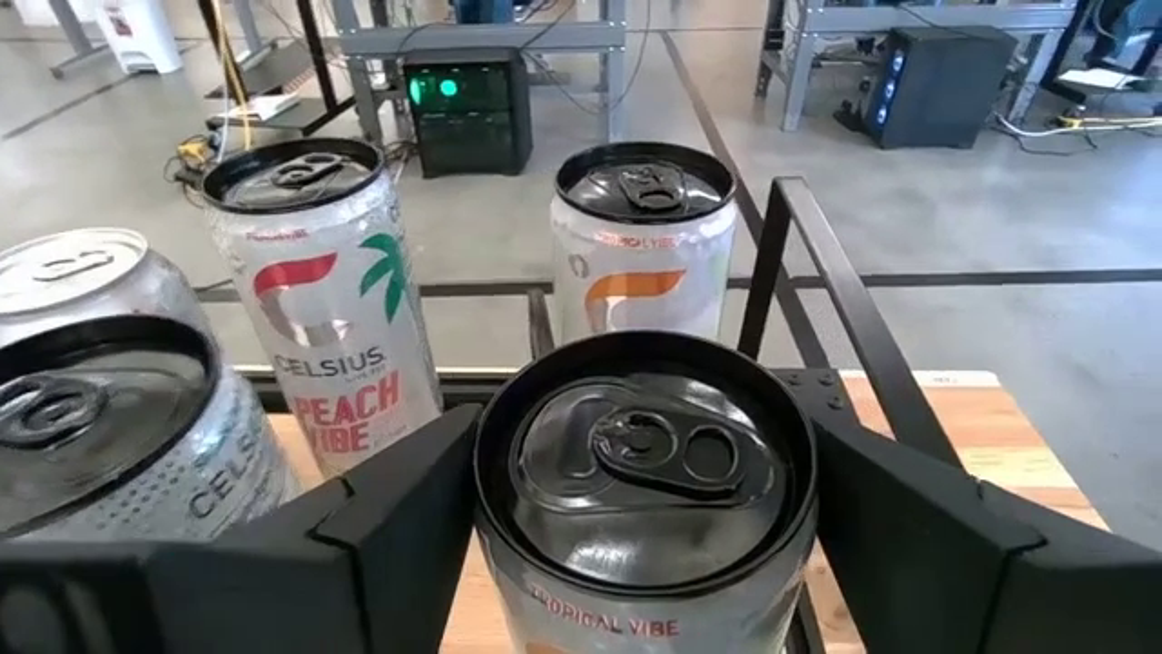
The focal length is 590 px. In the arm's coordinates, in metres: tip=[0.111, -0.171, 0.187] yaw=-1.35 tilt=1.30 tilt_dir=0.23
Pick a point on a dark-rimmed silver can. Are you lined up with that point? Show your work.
Dark-rimmed silver can: at (645, 456)
Going straight down, the gripper lands at: (645, 429)
Error right in the picture ~ -0.001 m
Error up in the picture ~ -0.015 m
Picture right, in the arm's axes = (cos(yaw), sin(yaw)) = (cos(-1.35), sin(-1.35)) = (0.219, -0.976)
Picture up, in the arm's axes = (-sin(yaw), cos(yaw)) = (0.976, 0.219)
Move = error right * picture right + error up * picture up = -0.001 * (0.219, -0.976) + (-0.015) * (0.976, 0.219) = (-0.015, -0.002) m
Goal = tip + move = (0.111, -0.171) + (-0.015, -0.002) = (0.096, -0.173) m
Length of the move = sqrt((-0.015)**2 + (-0.002)**2) = 0.015 m
Lined up (within 0.02 m)? 0.015 < 0.02, so yes
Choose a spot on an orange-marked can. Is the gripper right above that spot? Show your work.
Orange-marked can: at (645, 218)
Going straight down, the gripper lands at: (645, 429)
Error right in the picture ~ 0.005 m
Error up in the picture ~ 0.069 m
Picture right, in the arm's axes = (cos(yaw), sin(yaw)) = (cos(-1.35), sin(-1.35)) = (0.219, -0.976)
Picture up, in the arm's axes = (-sin(yaw), cos(yaw)) = (0.976, 0.219)
Move = error right * picture right + error up * picture up = 0.005 * (0.219, -0.976) + 0.069 * (0.976, 0.219) = (0.068, 0.010) m
Goal = tip + move = (0.111, -0.171) + (0.068, 0.010) = (0.179, -0.161) m
Length of the move = sqrt(0.068**2 + 0.010**2) = 0.069 m
Lined up (within 0.02 m)? 0.069 >= 0.02, so no
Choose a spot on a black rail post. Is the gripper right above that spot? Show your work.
Black rail post: at (768, 253)
Going straight down, the gripper lands at: (645, 429)
Error right in the picture ~ 0.063 m
Error up in the picture ~ 0.139 m
Picture right, in the arm's axes = (cos(yaw), sin(yaw)) = (cos(-1.35), sin(-1.35)) = (0.219, -0.976)
Picture up, in the arm's axes = (-sin(yaw), cos(yaw)) = (0.976, 0.219)
Move = error right * picture right + error up * picture up = 0.063 * (0.219, -0.976) + 0.139 * (0.976, 0.219) = (0.149, -0.031) m
Goal = tip + move = (0.111, -0.171) + (0.149, -0.031) = (0.260, -0.202) m
Length of the move = sqrt(0.149**2 + (-0.031)**2) = 0.152 m
Lined up (within 0.02 m)? 0.152 >= 0.02, so no
